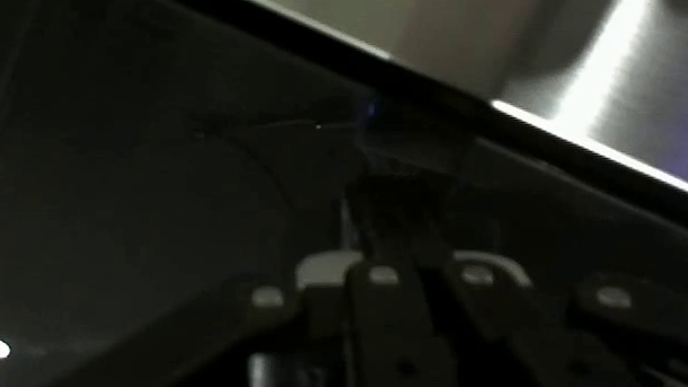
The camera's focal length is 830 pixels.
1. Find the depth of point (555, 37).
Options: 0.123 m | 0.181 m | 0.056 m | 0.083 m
0.181 m
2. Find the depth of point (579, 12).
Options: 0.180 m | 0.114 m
0.180 m
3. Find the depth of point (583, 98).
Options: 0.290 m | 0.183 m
0.183 m
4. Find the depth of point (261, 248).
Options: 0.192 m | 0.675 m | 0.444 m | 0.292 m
0.192 m
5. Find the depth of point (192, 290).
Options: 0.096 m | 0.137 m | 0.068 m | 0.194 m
0.194 m
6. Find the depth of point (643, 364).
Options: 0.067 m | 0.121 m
0.121 m
